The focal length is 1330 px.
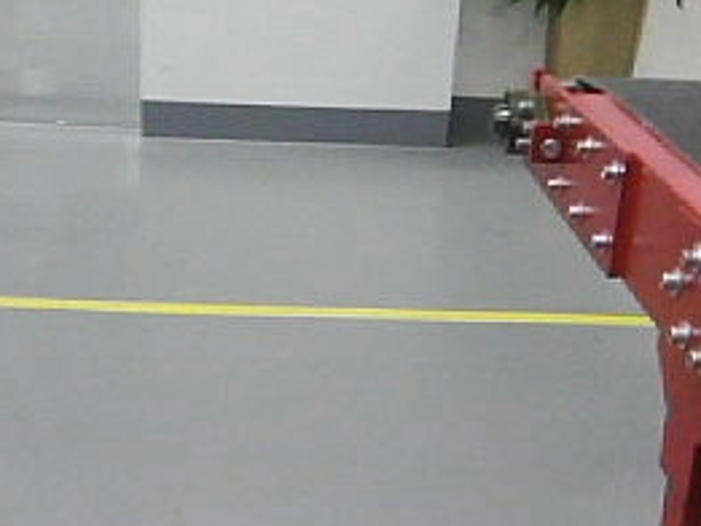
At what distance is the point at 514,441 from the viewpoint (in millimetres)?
2218

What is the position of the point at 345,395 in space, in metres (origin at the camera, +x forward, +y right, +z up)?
(2.342, -0.009, -0.236)

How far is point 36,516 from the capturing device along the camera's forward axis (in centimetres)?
188.4

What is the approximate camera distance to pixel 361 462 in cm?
211.0

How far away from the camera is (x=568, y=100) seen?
1213mm

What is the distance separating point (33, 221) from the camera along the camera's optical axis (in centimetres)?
315.0

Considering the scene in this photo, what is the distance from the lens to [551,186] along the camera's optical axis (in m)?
1.164

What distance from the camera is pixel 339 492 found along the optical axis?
201.2cm

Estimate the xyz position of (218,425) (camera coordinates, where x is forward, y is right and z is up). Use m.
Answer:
(2.198, -0.218, -0.272)

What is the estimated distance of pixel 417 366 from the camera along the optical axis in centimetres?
247.5

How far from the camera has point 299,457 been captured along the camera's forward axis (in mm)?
2105

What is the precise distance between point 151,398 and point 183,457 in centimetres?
22.8

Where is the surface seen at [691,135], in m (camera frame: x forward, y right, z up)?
(1.105, 0.274, 0.102)
